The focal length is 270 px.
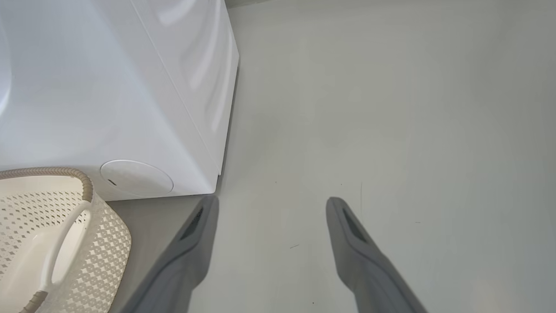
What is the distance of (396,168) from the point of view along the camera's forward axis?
0.42m

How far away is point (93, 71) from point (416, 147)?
43.7 cm

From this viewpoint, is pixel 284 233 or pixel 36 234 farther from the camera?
pixel 36 234

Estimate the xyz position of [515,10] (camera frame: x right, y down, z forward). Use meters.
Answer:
(0.532, -0.326, 0.609)

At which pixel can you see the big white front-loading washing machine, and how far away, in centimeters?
(103,71), 24.4 centimeters

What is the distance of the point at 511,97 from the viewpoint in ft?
1.52

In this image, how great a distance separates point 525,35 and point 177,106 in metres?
0.69

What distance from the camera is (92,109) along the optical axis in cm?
28.0

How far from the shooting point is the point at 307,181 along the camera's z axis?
16.84 inches

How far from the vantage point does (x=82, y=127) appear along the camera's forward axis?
0.30 meters

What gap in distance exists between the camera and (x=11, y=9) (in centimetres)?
19.5

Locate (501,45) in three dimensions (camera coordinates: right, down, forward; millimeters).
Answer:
(444, -220, 546)

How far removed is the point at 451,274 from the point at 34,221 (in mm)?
639

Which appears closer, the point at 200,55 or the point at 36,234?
the point at 200,55

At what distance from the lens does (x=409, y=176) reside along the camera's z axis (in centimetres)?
40.6

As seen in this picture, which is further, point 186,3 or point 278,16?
point 278,16

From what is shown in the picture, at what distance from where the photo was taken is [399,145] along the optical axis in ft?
1.45

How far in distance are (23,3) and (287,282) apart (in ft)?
1.25
